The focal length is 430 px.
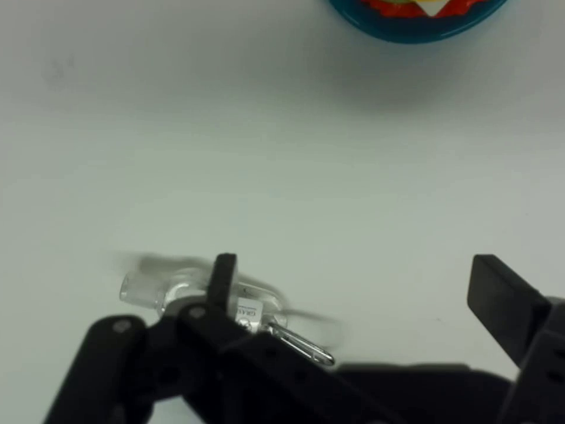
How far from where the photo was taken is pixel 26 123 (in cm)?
24.7

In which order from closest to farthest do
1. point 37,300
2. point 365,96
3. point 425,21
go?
point 425,21, point 365,96, point 37,300

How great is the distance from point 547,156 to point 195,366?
7.93 inches

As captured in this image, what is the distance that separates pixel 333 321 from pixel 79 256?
16.8cm

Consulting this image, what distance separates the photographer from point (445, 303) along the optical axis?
0.844ft

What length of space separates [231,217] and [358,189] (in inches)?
2.94

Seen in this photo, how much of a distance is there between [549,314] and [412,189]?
0.12m

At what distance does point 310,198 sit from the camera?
243mm

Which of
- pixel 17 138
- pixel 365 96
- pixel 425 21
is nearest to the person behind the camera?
pixel 425 21

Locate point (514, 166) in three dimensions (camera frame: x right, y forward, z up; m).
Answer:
(0.118, 0.225, 0.023)

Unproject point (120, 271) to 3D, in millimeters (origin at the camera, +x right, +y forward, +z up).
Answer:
(-104, 275, -39)

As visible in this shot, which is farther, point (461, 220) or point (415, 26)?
point (461, 220)

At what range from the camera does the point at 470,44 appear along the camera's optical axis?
207mm

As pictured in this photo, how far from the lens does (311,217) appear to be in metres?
0.25

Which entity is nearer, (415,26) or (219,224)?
(415,26)

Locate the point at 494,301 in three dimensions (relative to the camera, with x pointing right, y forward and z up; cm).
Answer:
(6.9, 14.4, -2.9)

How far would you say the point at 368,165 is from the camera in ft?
0.76

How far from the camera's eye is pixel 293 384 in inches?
3.27

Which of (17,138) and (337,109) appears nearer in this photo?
(337,109)

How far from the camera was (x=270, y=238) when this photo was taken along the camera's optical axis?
255 millimetres

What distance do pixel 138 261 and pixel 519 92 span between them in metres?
0.23

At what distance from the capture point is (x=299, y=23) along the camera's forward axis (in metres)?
0.21

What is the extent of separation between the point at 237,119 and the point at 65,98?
0.325 feet
